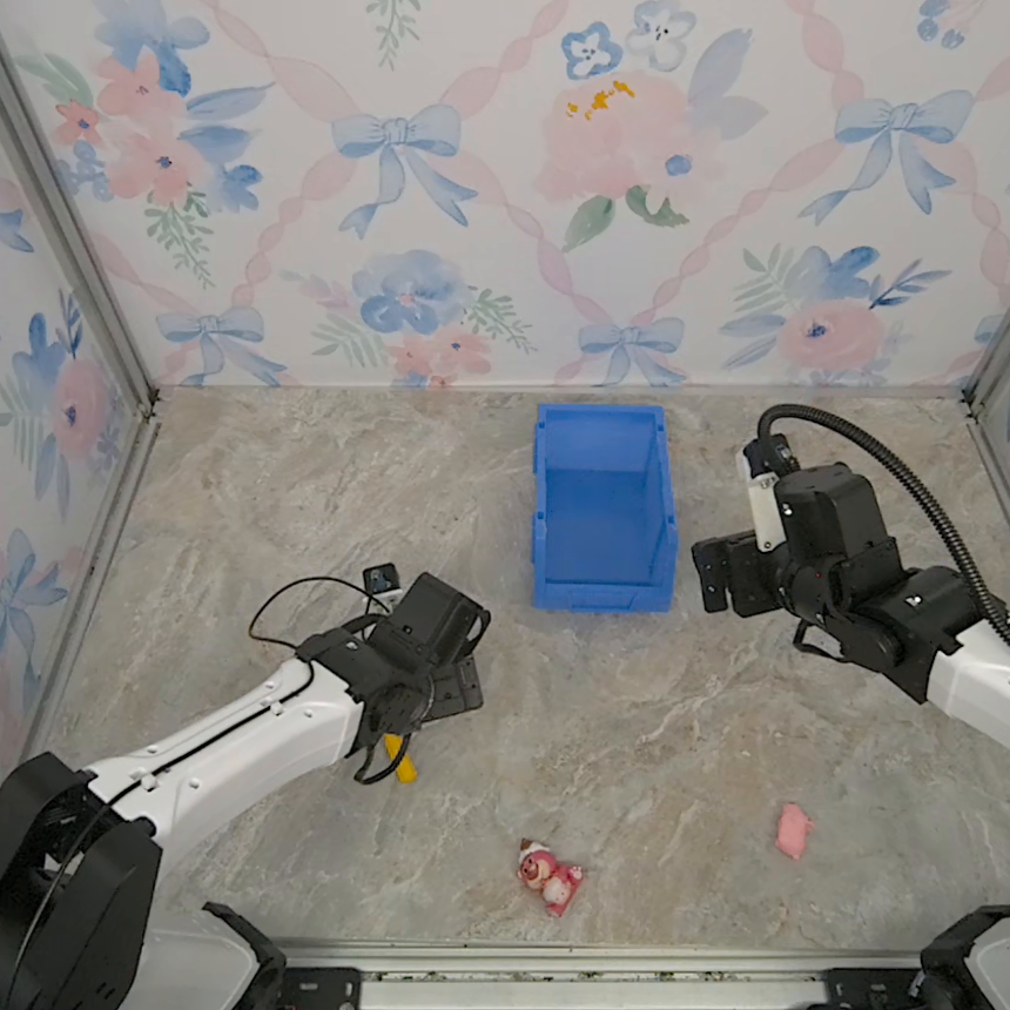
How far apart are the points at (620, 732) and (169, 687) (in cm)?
48.8
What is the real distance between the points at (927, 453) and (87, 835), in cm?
106.9
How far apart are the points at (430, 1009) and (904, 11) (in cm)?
104.5
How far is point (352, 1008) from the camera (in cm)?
75.7
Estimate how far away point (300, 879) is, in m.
0.830
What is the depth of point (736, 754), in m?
0.904
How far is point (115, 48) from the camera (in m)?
0.890
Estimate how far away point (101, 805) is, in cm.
45.0
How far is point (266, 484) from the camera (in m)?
1.129
